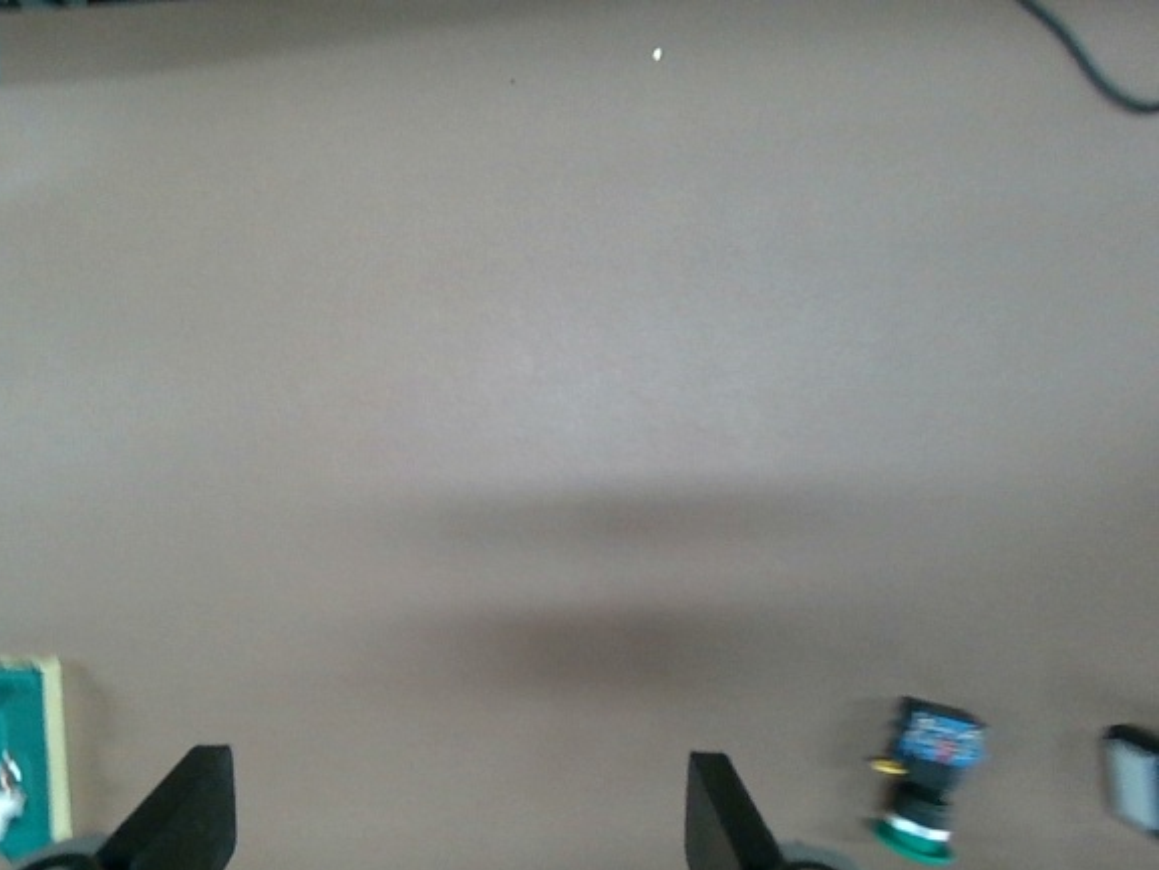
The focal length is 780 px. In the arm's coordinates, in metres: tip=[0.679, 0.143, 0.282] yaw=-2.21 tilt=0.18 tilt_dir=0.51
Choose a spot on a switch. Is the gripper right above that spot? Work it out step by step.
Switch: at (3, 752)
Spot straight below the gripper: (578, 569)
Offset right in the image ~ -0.344 m
Offset up in the image ~ -0.109 m
Image right, in the arm's axes = (cos(yaw), sin(yaw)) = (cos(-2.21), sin(-2.21)) = (-0.597, -0.803)
Image up, in the arm's axes = (-sin(yaw), cos(yaw)) = (0.803, -0.597)
Move = offset right * image right + offset up * image up = -0.344 * (-0.597, -0.803) + (-0.109) * (0.803, -0.597) = (0.118, 0.341) m
New position = tip + move = (0.679, 0.143) + (0.118, 0.341) = (0.797, 0.484) m
Length of the move = sqrt(0.118**2 + 0.341**2) = 0.361 m
Lined up (within 0.02 m)? 0.361 >= 0.02, so no
